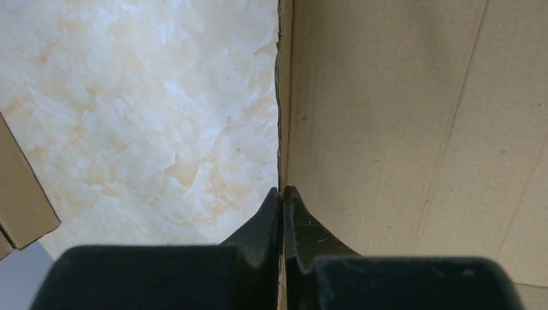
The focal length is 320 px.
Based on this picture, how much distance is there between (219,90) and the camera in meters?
0.247

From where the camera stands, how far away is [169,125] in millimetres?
281

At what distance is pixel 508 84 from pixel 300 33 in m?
0.114

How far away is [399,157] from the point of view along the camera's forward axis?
0.613 ft

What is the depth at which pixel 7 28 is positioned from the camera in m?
0.305

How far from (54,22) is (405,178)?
1.027ft

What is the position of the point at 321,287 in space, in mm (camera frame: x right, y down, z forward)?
(5, 14, 34)

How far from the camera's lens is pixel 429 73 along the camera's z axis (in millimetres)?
166

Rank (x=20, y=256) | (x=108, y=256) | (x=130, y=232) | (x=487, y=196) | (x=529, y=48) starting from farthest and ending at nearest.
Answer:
1. (x=20, y=256)
2. (x=130, y=232)
3. (x=487, y=196)
4. (x=529, y=48)
5. (x=108, y=256)

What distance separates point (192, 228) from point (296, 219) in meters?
0.252

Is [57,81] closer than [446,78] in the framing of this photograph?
No

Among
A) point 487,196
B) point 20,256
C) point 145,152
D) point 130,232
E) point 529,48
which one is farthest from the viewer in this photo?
point 20,256

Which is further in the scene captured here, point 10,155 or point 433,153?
point 10,155

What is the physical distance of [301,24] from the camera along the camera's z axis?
0.165 metres

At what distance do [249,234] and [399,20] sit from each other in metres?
0.132

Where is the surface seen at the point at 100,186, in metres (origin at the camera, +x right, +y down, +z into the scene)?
(-0.192, 0.034, 0.358)

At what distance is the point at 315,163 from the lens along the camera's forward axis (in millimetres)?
190

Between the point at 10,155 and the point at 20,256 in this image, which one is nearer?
the point at 10,155

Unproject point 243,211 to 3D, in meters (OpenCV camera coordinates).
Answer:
(-0.028, 0.052, 0.292)

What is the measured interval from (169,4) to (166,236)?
23.6cm

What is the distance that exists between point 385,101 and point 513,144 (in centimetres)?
7.8

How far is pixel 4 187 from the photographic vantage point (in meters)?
0.371

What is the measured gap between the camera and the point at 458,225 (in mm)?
204
